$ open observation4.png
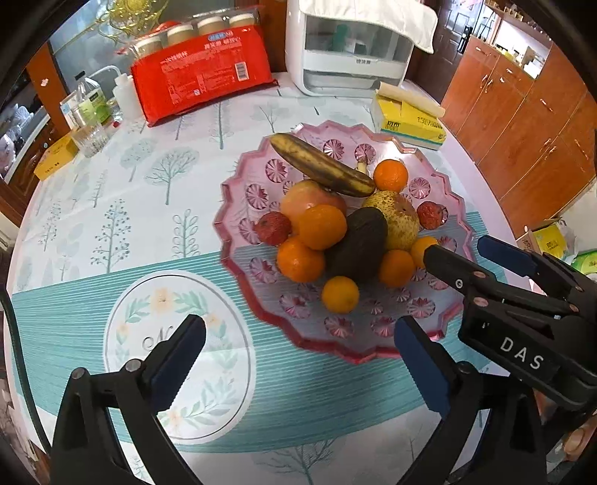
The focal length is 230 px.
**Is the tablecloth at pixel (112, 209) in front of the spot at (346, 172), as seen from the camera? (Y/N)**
N

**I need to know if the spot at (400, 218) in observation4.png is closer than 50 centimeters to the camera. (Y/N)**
Y

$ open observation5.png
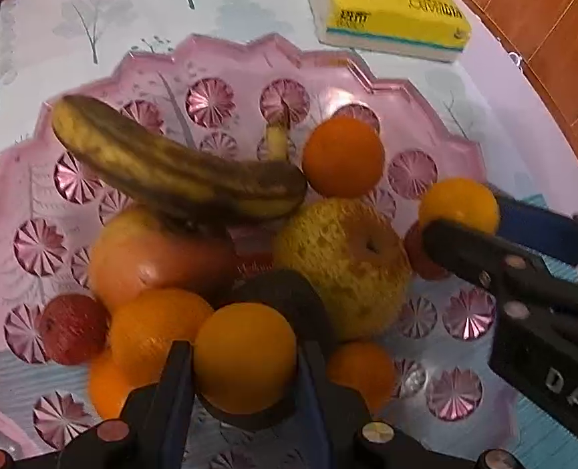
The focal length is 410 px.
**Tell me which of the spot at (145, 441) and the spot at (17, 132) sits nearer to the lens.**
The spot at (145, 441)

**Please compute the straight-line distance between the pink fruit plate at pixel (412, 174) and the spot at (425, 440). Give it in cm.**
About 14.3 centimeters

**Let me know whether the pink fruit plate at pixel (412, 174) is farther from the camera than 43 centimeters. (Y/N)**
N

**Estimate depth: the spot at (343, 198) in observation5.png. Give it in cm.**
About 19.7 centimeters

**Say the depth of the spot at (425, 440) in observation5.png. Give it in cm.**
About 16.8 centimeters

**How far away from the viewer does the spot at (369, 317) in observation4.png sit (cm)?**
About 19.8 centimeters

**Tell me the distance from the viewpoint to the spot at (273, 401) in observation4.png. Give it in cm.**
About 19.3 centimeters

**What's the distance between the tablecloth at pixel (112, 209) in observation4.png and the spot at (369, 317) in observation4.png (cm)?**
About 39.1 centimeters

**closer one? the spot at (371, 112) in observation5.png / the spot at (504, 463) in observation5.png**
The spot at (504, 463) in observation5.png

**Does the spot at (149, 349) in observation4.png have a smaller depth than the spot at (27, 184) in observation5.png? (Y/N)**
N

